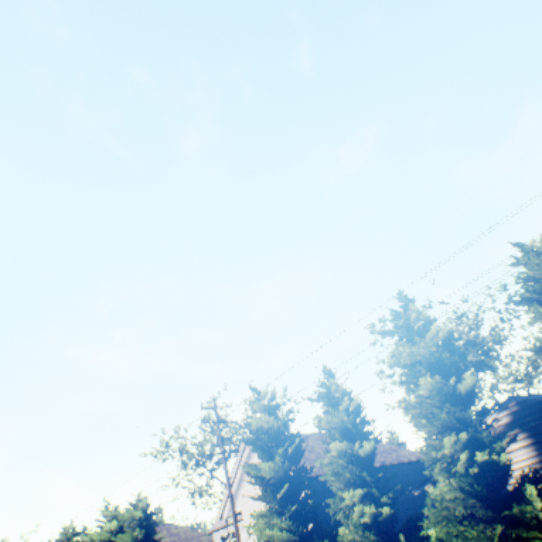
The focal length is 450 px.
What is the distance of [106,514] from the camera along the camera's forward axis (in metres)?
39.2

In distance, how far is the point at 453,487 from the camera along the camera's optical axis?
15450 millimetres

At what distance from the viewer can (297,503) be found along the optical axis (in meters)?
23.1

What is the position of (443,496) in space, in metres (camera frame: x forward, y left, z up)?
(14.89, -6.06, -7.95)

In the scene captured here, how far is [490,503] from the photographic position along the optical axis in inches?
577

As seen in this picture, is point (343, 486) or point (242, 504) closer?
point (343, 486)

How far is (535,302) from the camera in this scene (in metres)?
14.8

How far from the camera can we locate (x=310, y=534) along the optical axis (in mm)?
22291

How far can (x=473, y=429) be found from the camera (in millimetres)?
15905

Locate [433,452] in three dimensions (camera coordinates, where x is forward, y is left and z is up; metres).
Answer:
(16.04, -6.11, -6.87)

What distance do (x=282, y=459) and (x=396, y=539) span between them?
270 inches

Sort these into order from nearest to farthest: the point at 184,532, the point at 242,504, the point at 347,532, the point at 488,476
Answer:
the point at 488,476
the point at 347,532
the point at 242,504
the point at 184,532

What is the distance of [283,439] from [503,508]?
12341mm

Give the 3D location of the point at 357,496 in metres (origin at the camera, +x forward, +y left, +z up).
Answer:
(18.45, -3.73, -9.71)

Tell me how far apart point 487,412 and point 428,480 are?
6586 mm

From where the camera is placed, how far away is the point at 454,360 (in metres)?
16.9

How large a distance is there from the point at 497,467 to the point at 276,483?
40.0ft

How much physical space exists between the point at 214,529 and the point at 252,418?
79.5ft

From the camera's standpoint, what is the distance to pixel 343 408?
68.6 ft

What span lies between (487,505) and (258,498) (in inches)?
480

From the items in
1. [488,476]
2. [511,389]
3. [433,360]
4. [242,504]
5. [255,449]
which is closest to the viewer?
[488,476]

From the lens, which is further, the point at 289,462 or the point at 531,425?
the point at 289,462

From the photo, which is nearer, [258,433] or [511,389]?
[258,433]
